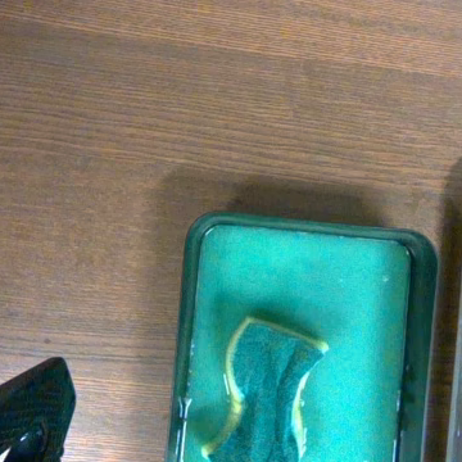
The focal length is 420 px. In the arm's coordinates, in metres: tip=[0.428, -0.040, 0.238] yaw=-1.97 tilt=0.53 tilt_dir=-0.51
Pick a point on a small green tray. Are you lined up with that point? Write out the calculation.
Small green tray: at (412, 393)
Where the gripper would land: (259, 295)
Offset right in the picture ≈ 0.120 m
Offset up in the picture ≈ -0.074 m
Picture right, in the arm's axes = (cos(yaw), sin(yaw)) = (cos(-1.97), sin(-1.97)) = (-0.389, -0.921)
Picture up, in the arm's axes = (-sin(yaw), cos(yaw)) = (0.921, -0.389)
Move = offset right * picture right + offset up * picture up = 0.120 * (-0.389, -0.921) + (-0.074) * (0.921, -0.389) = (-0.115, -0.082) m
Target = tip + move = (0.428, -0.040) + (-0.115, -0.082) = (0.313, -0.122) m
Distance to move = sqrt((-0.115)^2 + (-0.082)^2) = 0.141 m
Lined up (within 0.02 m)? 0.141 >= 0.02, so no
